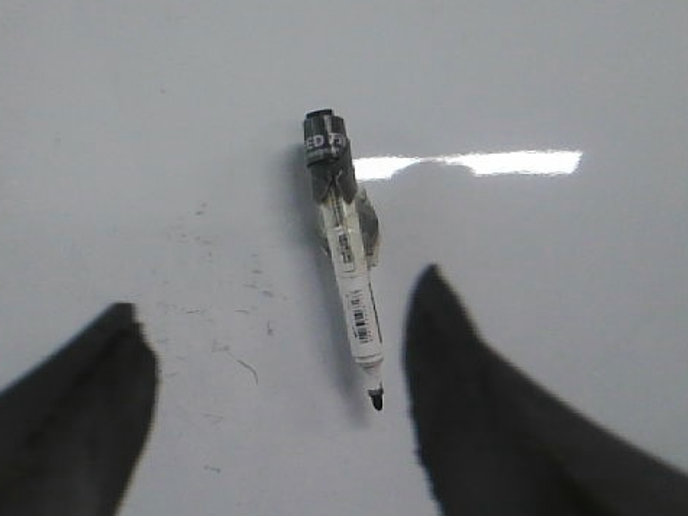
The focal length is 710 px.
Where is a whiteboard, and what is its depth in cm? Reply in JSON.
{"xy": [36, 50], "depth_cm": 35.1}
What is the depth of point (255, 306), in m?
0.344
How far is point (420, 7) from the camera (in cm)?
34.7
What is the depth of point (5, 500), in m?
0.072
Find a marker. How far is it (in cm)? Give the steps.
Location: (346, 255)
Opposite edges: (321, 110), (382, 360)
Size in pixels = sqrt((382 - 321)^2 + (360 - 110)^2) = 257 px
Actual size ≈ 11.6 cm
Depth = focal length * actual size / size in pixels = 710 * 11.6 / 257 = 32.0 cm
